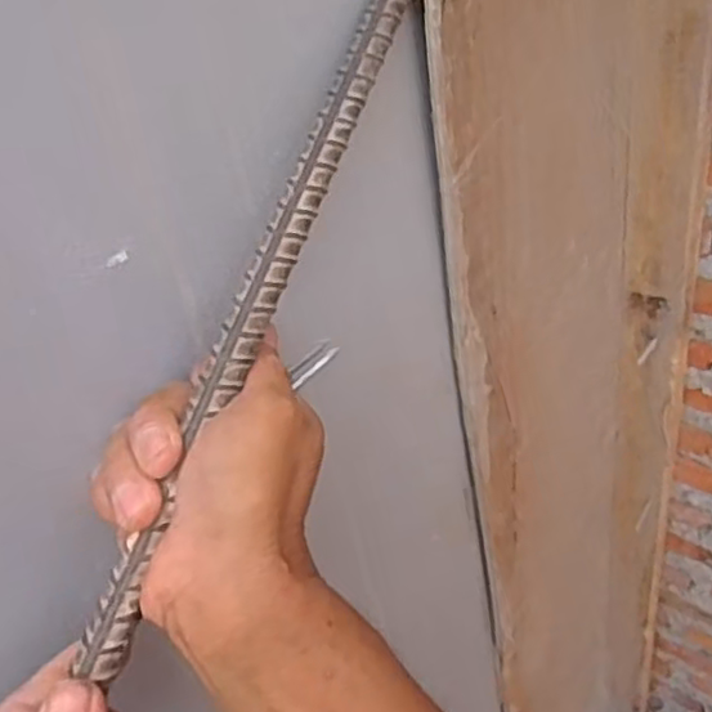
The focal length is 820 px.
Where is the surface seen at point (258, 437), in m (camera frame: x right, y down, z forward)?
(-0.034, 0.029, 0.298)

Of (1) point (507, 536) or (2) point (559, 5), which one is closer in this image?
(2) point (559, 5)

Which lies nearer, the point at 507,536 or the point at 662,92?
the point at 662,92

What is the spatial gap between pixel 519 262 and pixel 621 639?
759 millimetres

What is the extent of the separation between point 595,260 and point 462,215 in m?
0.26

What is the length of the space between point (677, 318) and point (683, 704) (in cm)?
74.6

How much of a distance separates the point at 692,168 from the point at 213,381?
465 mm

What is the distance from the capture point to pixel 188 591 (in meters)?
0.29

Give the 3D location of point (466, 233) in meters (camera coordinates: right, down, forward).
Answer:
(0.066, -0.072, 0.474)

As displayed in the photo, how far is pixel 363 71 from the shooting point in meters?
0.35

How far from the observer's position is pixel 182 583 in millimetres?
292

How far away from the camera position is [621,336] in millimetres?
760

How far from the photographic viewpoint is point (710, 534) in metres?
0.91

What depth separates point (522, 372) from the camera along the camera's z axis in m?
0.60

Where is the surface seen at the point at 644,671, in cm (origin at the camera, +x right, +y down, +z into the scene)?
(41.3, 45.0, 112.6)

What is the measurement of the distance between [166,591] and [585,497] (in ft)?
2.05

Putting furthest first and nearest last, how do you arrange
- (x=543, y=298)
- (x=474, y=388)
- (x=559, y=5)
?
(x=543, y=298) → (x=474, y=388) → (x=559, y=5)

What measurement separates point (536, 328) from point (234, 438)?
1.201 feet

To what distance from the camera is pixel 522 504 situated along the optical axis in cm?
66.7

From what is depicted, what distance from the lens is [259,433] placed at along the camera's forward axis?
11.80 inches

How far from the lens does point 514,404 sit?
606 mm

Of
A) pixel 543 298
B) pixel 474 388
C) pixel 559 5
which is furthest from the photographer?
pixel 543 298

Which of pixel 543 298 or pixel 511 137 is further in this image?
pixel 543 298
